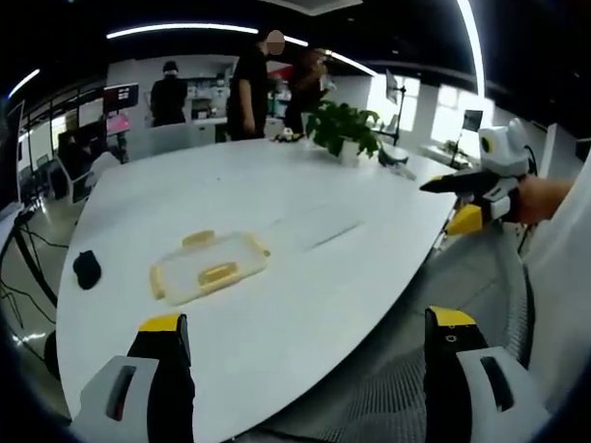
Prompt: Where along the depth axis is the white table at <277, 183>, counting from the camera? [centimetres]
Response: 62.2 cm

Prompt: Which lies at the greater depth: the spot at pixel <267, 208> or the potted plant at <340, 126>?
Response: the potted plant at <340, 126>

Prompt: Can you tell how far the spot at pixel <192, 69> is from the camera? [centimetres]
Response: 316.2 cm

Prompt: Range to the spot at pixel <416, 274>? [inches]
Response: 13.5 in

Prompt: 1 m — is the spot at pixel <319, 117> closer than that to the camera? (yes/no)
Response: yes

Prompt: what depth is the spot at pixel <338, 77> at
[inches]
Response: 212.2 in

